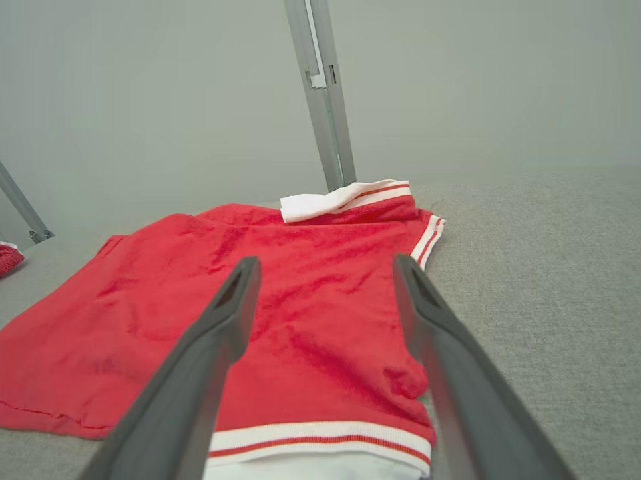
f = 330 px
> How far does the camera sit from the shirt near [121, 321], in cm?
28.1 cm
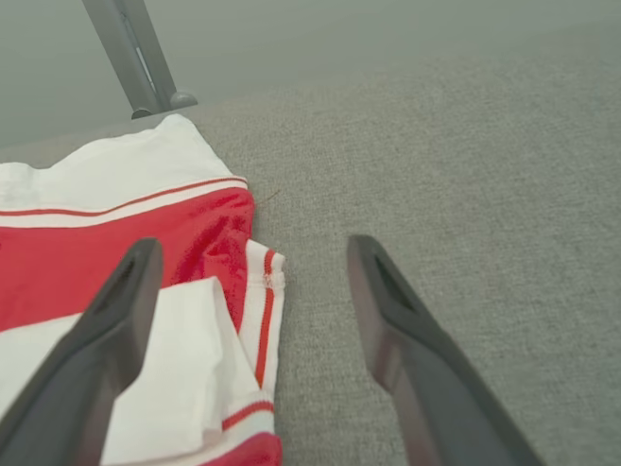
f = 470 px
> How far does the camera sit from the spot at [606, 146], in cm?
22.8 cm
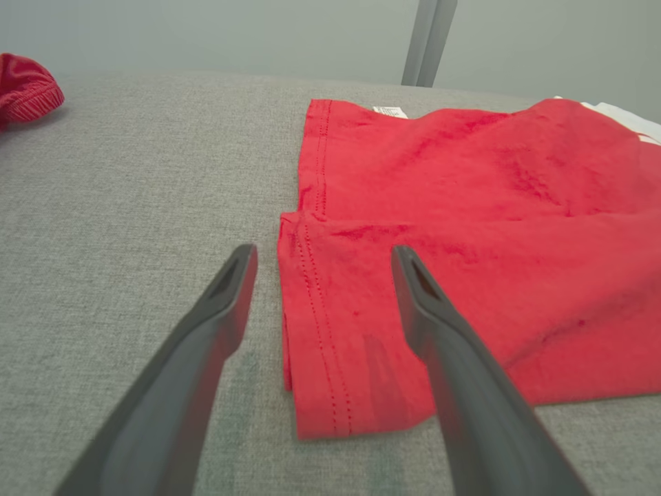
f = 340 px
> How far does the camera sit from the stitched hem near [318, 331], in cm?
13.3 cm
